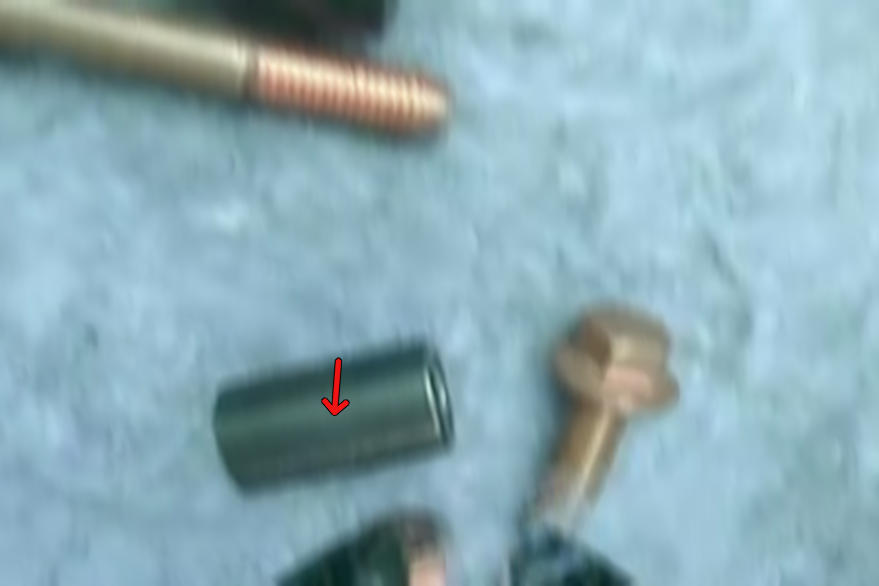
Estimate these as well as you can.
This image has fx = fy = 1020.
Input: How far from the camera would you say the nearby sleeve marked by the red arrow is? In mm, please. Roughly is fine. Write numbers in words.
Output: One hundred fifty-three millimetres.
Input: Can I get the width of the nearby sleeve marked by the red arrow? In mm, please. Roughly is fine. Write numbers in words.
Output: Seventeen millimetres.
